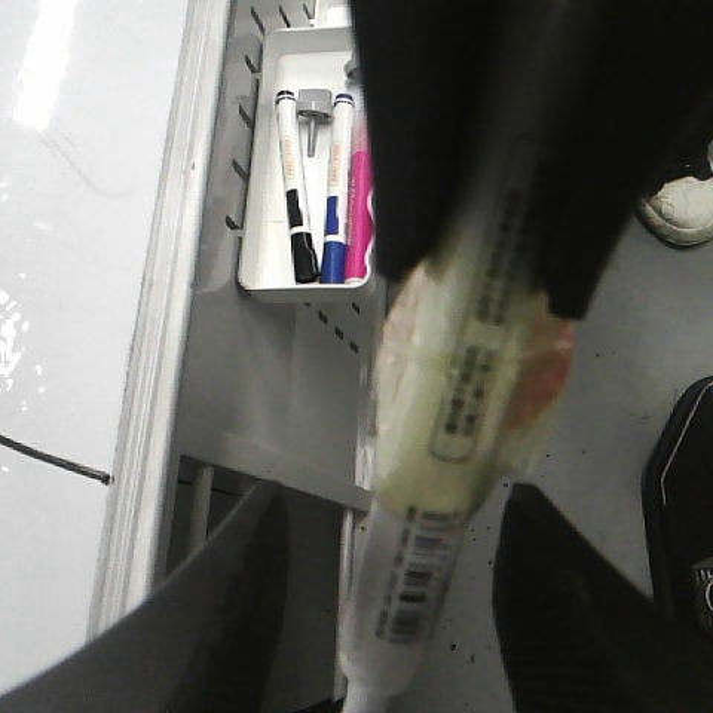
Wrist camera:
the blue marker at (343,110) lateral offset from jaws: 2.7 centimeters to the left
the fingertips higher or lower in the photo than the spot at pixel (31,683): higher
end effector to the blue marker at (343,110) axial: 41.2 centimeters
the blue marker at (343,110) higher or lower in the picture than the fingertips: higher
